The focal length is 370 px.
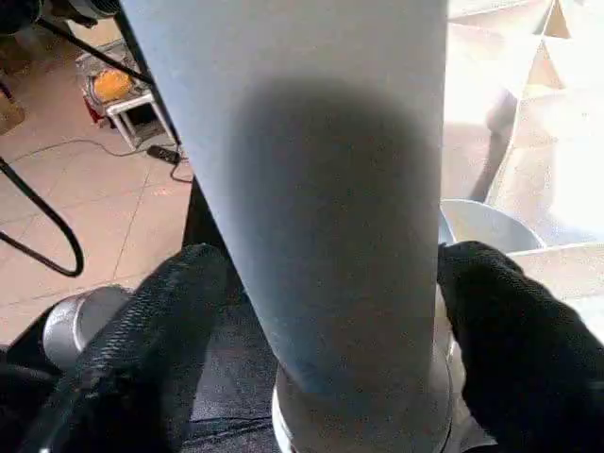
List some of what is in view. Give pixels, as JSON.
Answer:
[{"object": "leg", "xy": [331, 189]}]

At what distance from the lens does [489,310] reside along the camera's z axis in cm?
7.5

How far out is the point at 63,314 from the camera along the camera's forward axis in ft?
0.791

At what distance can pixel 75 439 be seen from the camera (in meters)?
0.053

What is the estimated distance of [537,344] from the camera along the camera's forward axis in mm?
67

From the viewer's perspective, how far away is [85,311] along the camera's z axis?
0.245 metres
